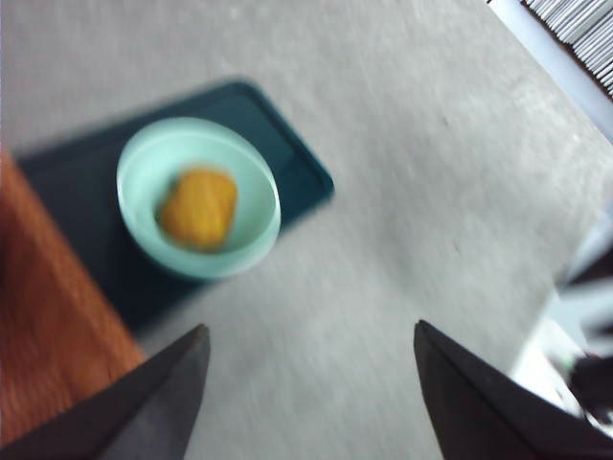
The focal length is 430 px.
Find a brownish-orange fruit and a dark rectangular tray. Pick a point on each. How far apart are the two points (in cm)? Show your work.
Brownish-orange fruit: pixel (196, 213), depth ≈ 34.6 cm
Dark rectangular tray: pixel (71, 174), depth ≈ 35.2 cm
Gap across the image ≈ 10.7 cm
Depth gap = 35.2 - 34.6 = 0.6 cm
Total distance = √(gap across the image² + depth gap²) = √(10.7² + 0.6²) = 10.7 cm
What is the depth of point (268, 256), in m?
0.401
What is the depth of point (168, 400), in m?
0.095
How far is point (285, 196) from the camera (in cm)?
43.5
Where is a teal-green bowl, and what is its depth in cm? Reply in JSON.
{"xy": [170, 146], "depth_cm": 35.9}
